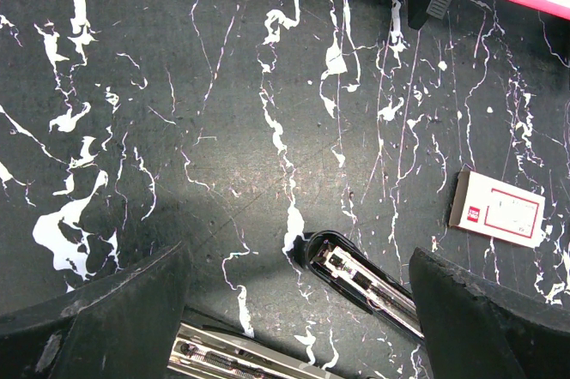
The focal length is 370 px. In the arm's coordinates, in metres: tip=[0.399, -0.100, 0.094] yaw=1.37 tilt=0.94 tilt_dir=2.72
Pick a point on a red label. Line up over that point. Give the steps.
Red label: at (472, 214)
Going straight down, the gripper lands at: (262, 242)
Gap right in the picture ≈ 0.142 m
Gap up in the picture ≈ 0.017 m
Picture right, in the arm's axes = (cos(yaw), sin(yaw)) = (cos(1.37), sin(1.37)) = (0.199, 0.980)
Picture up, in the arm's axes = (-sin(yaw), cos(yaw)) = (-0.980, 0.199)
Move = gap right * picture right + gap up * picture up = 0.142 * (0.199, 0.980) + 0.017 * (-0.980, 0.199) = (0.012, 0.143) m
Goal = tip + move = (0.399, -0.100) + (0.012, 0.143) = (0.411, 0.043) m
Distance to move = sqrt(0.012^2 + 0.143^2) = 0.144 m
Lined up to begin with (within 0.02 m)? 0.144 >= 0.02, so no
